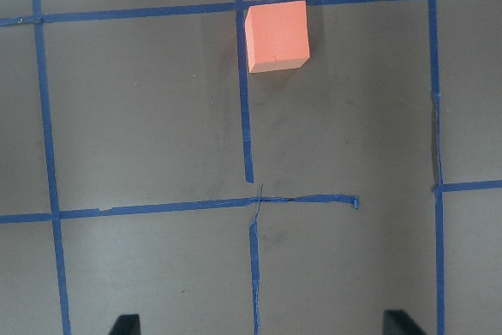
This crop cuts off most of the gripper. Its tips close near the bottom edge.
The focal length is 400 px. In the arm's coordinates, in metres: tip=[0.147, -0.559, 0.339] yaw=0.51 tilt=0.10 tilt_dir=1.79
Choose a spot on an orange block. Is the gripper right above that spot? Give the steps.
Orange block: pixel (277, 37)
Going straight down, the gripper lands at: (234, 221)
Offset right in the picture ≈ 0.049 m
Offset up in the picture ≈ 0.206 m
Picture right, in the arm's axes = (cos(yaw), sin(yaw)) = (cos(0.51), sin(0.51)) = (0.873, 0.488)
Picture up, in the arm's axes = (-sin(yaw), cos(yaw)) = (-0.488, 0.873)
Move = offset right × picture right + offset up × picture up = 0.049 × (0.873, 0.488) + 0.206 × (-0.488, 0.873) = (-0.058, 0.204) m
New position = tip + move = (0.147, -0.559) + (-0.058, 0.204) = (0.089, -0.355) m
Distance to move = √((-0.058)² + 0.204²) = 0.212 m
Lined up (within 0.02 m)? 0.212 ≥ 0.02, so no
